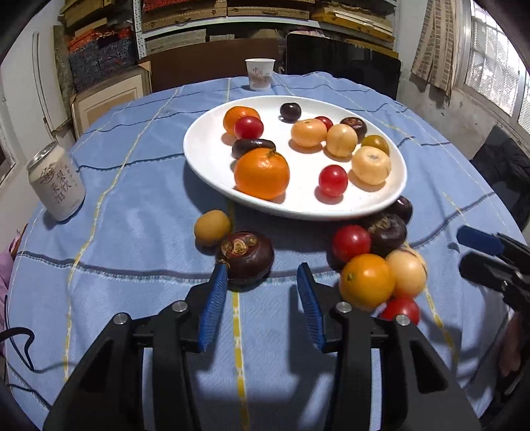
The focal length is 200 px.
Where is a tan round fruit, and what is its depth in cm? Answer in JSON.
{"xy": [212, 226], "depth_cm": 14.6}
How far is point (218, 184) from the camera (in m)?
0.146
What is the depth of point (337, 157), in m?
0.225
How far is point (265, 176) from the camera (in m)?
0.151
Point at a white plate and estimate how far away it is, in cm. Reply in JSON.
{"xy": [207, 144], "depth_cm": 22.3}
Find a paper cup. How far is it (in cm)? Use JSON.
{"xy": [258, 68], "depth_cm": 38.6}
